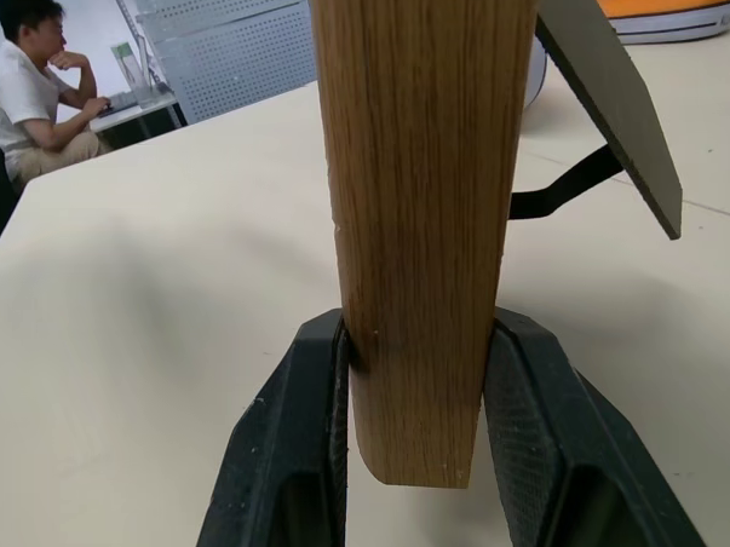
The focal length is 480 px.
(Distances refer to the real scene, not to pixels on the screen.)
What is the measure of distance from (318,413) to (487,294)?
0.035 metres

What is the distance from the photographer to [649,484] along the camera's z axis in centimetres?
5.8

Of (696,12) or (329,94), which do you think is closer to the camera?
(329,94)

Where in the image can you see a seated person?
(32,85)

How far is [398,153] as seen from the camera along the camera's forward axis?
0.070 meters

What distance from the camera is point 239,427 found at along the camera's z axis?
66mm

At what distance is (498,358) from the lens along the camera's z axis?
3.26 inches

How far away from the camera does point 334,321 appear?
0.282 feet

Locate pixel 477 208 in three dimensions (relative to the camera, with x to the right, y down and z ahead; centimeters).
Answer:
(1.8, -1.0, 7.4)

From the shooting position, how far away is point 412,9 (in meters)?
0.063

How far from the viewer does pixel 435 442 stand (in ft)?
0.329

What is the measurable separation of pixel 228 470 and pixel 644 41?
0.568m

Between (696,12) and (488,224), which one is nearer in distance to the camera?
(488,224)

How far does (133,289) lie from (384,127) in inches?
10.72

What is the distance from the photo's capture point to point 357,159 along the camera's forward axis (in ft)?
0.235

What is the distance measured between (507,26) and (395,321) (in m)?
0.048

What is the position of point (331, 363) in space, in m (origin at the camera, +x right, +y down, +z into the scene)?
(-0.005, 0.014, 0.073)

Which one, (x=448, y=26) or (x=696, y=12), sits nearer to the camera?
(x=448, y=26)
